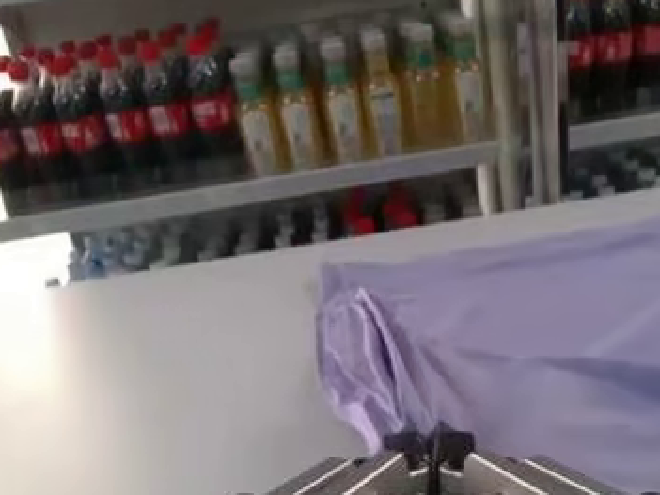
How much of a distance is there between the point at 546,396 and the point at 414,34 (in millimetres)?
848

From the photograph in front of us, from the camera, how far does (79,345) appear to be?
46.4 centimetres

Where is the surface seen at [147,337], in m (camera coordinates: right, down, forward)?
(-0.131, 0.066, 0.460)

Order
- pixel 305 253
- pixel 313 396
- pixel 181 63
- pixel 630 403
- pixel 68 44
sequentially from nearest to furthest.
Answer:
pixel 630 403
pixel 313 396
pixel 305 253
pixel 181 63
pixel 68 44

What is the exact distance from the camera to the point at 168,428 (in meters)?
0.355

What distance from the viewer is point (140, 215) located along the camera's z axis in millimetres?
1109

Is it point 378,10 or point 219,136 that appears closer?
point 219,136

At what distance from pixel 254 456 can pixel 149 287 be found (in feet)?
0.868

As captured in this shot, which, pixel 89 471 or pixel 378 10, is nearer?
pixel 89 471

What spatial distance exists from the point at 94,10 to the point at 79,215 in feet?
1.566

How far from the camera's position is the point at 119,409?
38.0 centimetres

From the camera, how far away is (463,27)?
1026mm

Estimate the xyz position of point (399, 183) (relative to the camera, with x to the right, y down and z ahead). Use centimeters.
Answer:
(14.7, -13.1, 129.1)

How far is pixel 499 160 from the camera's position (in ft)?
3.495

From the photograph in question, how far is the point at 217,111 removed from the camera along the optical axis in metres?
1.063

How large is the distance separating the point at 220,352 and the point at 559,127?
2.387 ft

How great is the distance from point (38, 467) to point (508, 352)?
10.56 inches

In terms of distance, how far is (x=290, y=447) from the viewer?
0.319 metres

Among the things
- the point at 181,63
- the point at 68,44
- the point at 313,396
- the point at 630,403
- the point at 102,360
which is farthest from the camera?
the point at 68,44

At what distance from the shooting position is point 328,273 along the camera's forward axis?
48.1 centimetres

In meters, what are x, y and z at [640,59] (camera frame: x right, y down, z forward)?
(0.537, -0.325, 1.035)

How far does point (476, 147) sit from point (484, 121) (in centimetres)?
4.9

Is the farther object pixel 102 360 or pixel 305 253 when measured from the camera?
pixel 305 253
